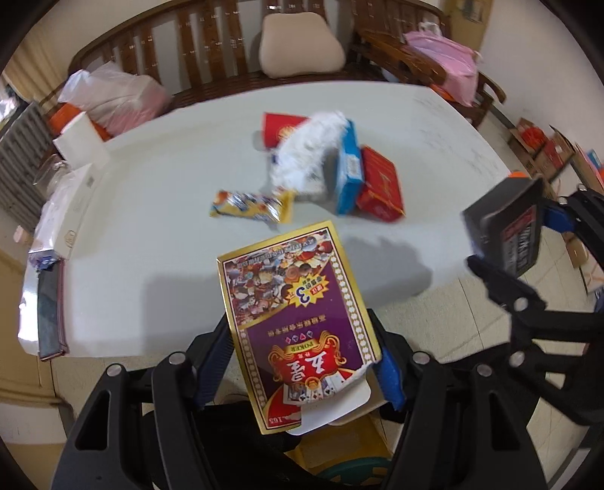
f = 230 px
Operator: The surface at (147, 377) or the surface at (225, 352): which one is nearer the camera?
[A] the surface at (147, 377) [B] the surface at (225, 352)
Robot: A
Operator: I'd like the distance from the camera to the gold-bordered purple card box at (298, 316).
[A] 37 centimetres [B] 18 centimetres [C] 9 centimetres [D] 74 centimetres
Robot: C
Operator: Please report the distance between the lens and the surface at (331, 173).
[A] 28 centimetres [B] 47 centimetres
Robot: A
Operator: Which is the closer of the two, the surface at (298, 417) or the surface at (245, 214)?
[A] the surface at (245, 214) [B] the surface at (298, 417)
Robot: B
